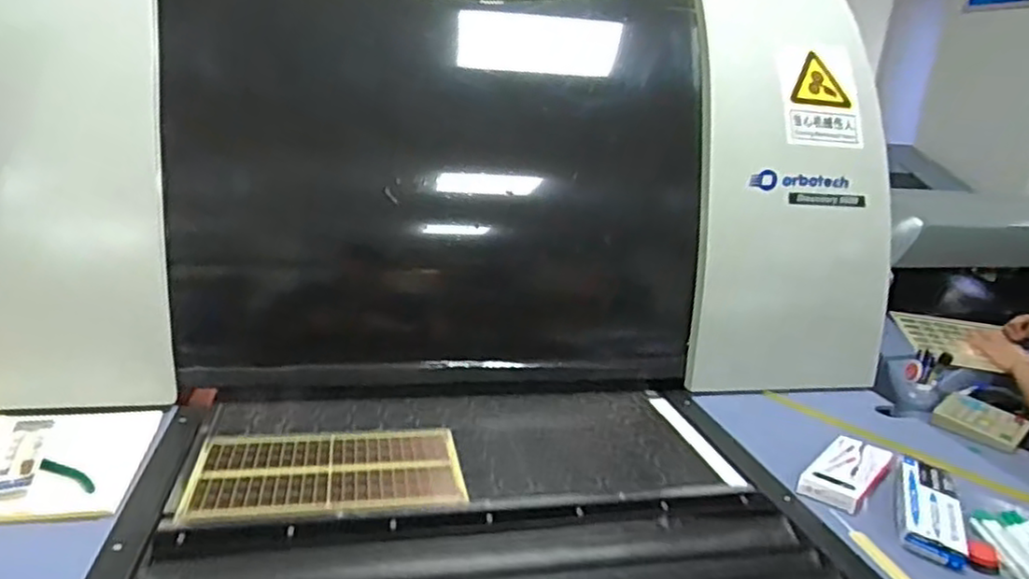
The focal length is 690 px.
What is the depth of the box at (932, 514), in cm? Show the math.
Edges: (902, 457), (963, 570)
Physical size: about 16.1 cm
Apparent size = sqrt((963 - 902)^2 + (570 - 457)^2) = 128 px
Distance = focal length * physical size / apparent size = 690 * 16.1 / 128 = 86.8 cm
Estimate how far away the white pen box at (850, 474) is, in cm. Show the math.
Edges: (796, 492), (893, 455)
Physical size: about 13.9 cm
Apparent size = sqrt((893 - 796)^2 + (492 - 455)^2) = 104 px
Distance = focal length * physical size / apparent size = 690 * 13.9 / 104 = 92.2 cm
